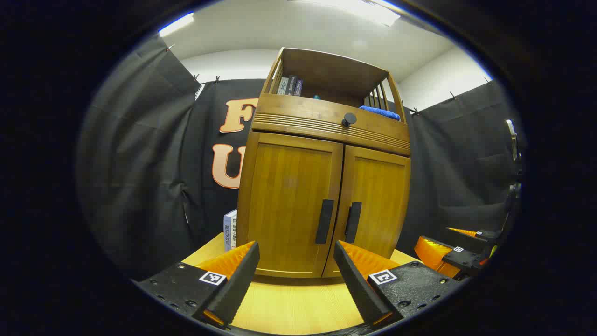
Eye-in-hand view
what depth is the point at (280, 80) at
65.5 cm.

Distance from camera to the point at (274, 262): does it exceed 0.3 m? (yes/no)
Yes.

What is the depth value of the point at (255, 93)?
101.6 cm.

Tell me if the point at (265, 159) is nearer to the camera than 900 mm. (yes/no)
Yes.

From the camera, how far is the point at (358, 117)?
44.0 cm.

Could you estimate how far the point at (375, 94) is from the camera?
74.8 cm.

